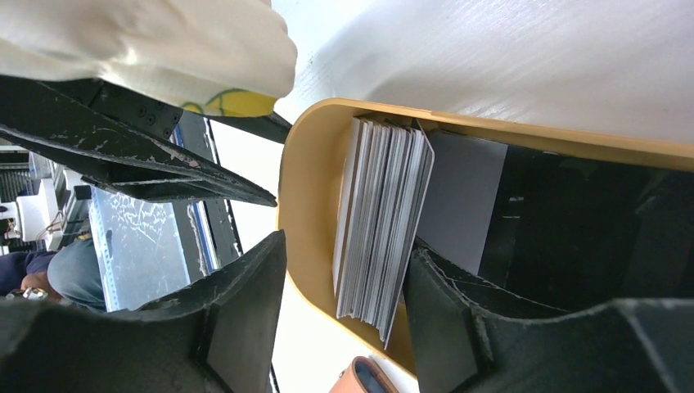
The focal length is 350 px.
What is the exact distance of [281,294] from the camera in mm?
132

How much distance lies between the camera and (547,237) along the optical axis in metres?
0.128

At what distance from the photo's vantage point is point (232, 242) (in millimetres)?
315

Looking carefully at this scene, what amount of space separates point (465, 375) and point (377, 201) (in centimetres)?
7.8

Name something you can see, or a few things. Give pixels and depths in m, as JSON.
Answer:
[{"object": "credit cards", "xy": [380, 220], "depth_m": 0.138}, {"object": "tan oval dish", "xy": [307, 188], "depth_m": 0.191}]

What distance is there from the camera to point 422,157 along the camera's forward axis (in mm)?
125

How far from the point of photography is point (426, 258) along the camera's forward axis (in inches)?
4.29

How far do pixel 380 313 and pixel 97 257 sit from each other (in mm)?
769

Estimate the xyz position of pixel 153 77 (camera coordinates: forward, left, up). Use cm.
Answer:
(7.5, 4.1, 2.6)

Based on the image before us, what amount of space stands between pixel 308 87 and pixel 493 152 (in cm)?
13.0

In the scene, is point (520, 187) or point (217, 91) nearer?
point (217, 91)

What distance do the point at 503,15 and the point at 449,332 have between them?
0.420ft

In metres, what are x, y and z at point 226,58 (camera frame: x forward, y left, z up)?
(0.083, 0.028, 0.033)

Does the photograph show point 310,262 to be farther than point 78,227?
No

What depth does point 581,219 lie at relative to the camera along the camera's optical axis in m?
0.121

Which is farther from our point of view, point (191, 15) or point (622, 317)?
point (191, 15)

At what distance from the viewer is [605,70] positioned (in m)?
0.121

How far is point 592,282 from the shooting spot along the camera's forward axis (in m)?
0.122
